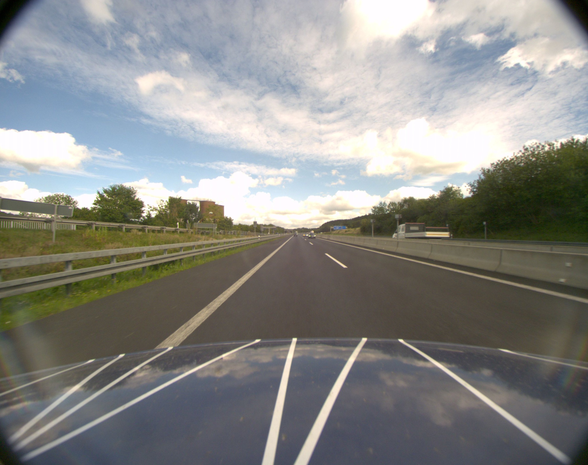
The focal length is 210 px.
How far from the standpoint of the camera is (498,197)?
2375 cm

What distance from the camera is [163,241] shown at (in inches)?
599

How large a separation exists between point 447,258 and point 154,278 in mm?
12495

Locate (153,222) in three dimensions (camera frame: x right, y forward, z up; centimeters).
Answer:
(-2635, 3854, 232)

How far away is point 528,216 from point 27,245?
4285cm

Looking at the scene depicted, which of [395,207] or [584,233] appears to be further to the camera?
[395,207]

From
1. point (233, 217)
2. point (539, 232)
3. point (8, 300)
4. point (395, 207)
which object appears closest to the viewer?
point (8, 300)

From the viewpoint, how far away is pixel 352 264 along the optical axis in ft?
33.9

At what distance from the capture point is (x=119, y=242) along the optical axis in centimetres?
1250

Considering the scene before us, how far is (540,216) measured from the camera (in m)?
23.7

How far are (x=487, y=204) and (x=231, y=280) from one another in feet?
107

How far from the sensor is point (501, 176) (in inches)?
966

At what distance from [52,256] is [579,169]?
4219 cm

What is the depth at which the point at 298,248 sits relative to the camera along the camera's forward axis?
811 inches

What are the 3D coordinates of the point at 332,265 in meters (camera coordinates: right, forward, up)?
(1.85, 10.19, -1.51)

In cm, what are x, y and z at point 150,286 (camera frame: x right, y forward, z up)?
(-485, 692, -173)

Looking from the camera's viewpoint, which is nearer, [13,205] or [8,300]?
[8,300]

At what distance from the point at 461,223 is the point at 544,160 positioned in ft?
43.4

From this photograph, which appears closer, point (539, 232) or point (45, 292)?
point (45, 292)

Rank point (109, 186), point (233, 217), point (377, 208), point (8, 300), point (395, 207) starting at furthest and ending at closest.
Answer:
point (233, 217), point (377, 208), point (395, 207), point (109, 186), point (8, 300)

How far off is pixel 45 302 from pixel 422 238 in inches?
876

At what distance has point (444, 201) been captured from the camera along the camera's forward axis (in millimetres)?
40693

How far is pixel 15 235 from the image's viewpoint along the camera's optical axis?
925 cm
